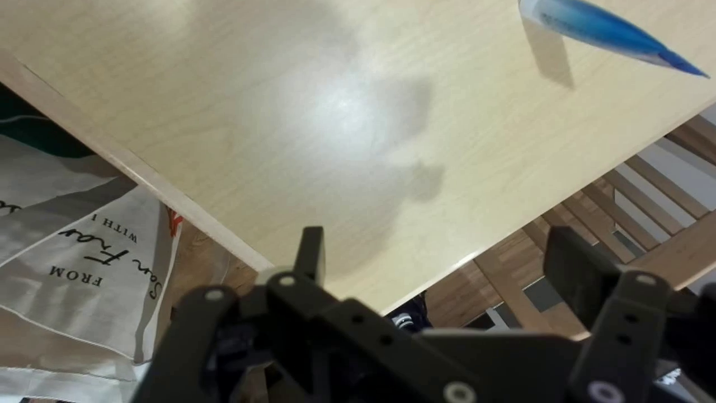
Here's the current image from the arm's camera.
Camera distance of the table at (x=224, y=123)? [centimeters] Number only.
32.4
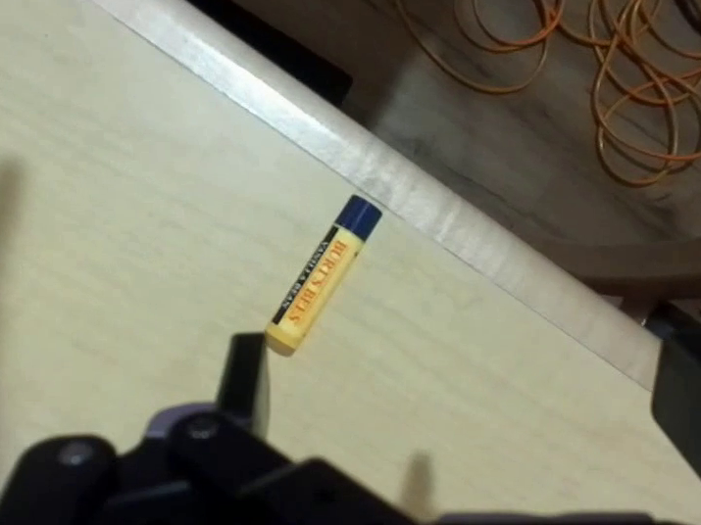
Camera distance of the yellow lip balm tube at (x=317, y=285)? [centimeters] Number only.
30.6
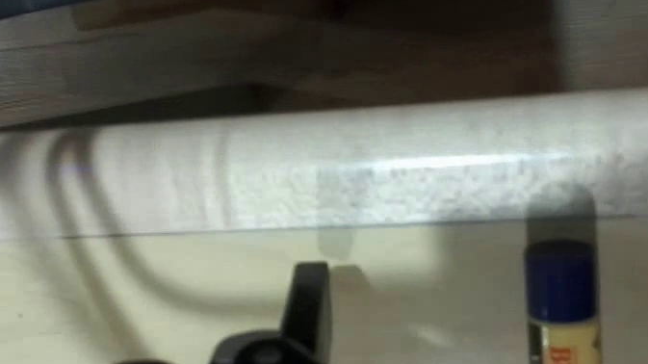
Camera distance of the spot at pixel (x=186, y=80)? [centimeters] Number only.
101.1
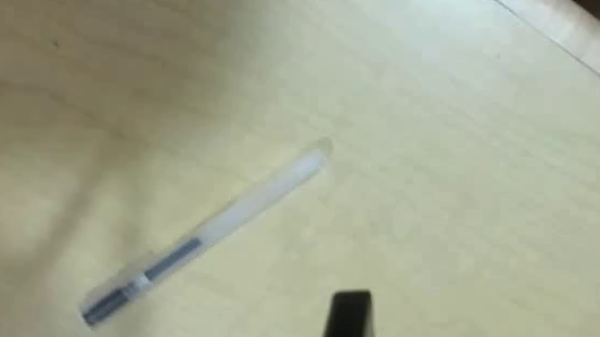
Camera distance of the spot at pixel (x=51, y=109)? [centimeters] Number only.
41.1
